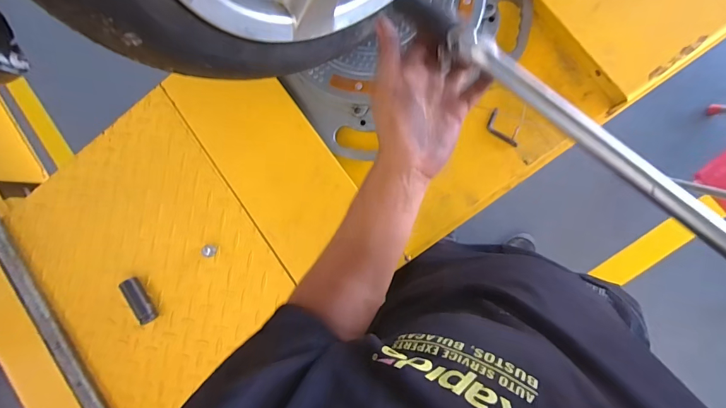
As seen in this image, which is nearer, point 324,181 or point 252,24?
point 252,24

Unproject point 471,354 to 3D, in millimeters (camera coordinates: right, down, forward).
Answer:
(70, 98, 233)

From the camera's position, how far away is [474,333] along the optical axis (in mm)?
258

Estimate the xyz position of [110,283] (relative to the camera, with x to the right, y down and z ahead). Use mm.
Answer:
(-439, 139, 622)

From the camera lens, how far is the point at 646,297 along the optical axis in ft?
3.634

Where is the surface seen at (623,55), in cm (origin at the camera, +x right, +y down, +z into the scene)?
(36.8, -20.9, 50.5)

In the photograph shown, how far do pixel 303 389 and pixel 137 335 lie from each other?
0.537m

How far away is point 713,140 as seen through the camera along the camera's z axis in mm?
1241

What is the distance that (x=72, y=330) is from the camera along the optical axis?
2.030 ft

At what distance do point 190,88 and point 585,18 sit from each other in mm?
616

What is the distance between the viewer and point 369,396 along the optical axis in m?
0.206

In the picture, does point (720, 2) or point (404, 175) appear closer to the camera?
point (404, 175)

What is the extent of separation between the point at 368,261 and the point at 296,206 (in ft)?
0.847

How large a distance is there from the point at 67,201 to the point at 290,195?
397mm

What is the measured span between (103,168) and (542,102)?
0.677 meters

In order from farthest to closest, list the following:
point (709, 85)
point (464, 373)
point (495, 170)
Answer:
point (709, 85) → point (495, 170) → point (464, 373)

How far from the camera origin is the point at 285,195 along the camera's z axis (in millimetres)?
592

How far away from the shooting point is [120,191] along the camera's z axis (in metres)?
0.614

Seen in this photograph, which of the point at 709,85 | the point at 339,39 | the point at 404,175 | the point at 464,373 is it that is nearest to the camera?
the point at 464,373

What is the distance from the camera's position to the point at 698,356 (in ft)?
3.168

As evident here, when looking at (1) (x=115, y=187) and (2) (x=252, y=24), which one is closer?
(2) (x=252, y=24)

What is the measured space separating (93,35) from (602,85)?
2.061ft

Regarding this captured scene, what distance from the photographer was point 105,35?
0.858 feet
